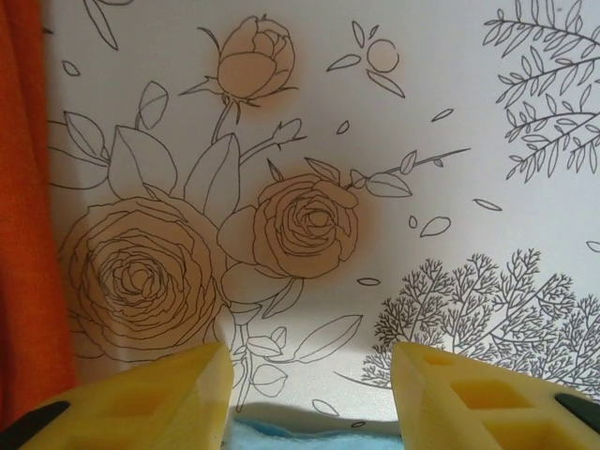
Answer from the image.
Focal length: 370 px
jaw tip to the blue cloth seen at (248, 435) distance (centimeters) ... 3
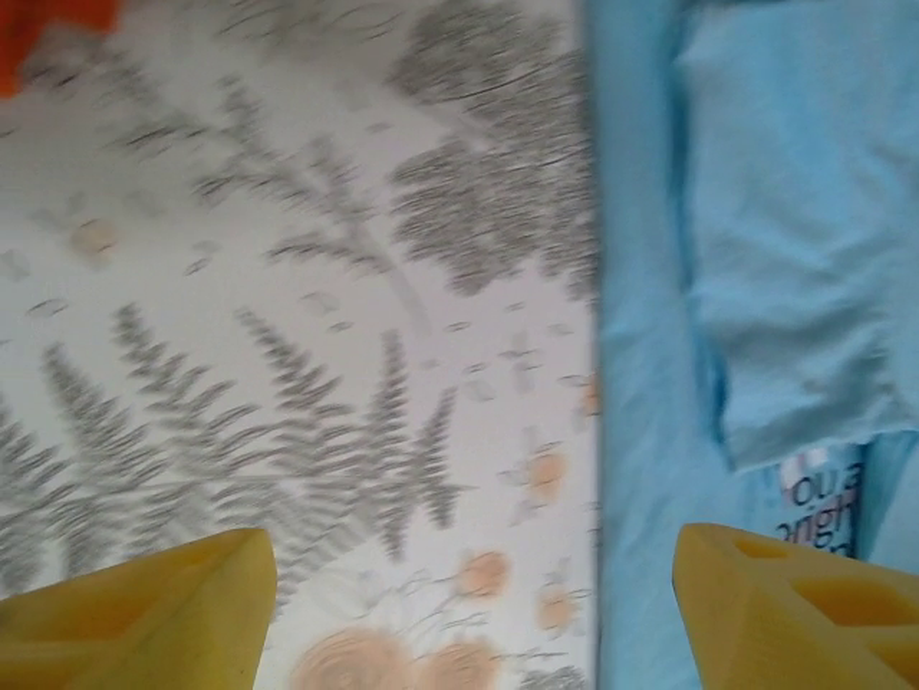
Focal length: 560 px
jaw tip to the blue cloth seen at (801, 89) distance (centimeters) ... 22
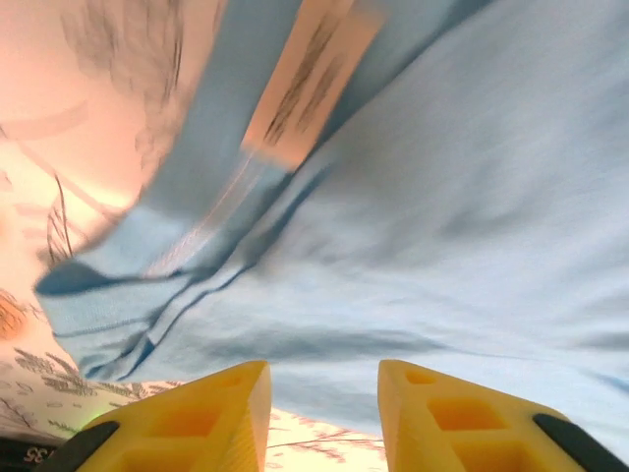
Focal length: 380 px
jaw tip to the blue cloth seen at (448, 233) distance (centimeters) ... 6
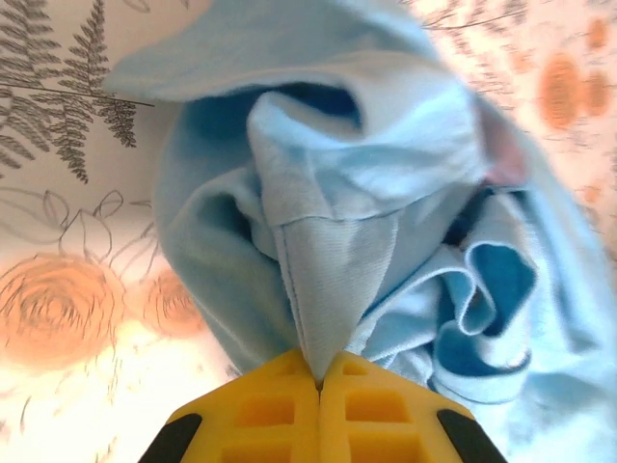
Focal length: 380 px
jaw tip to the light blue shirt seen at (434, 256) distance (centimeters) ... 7
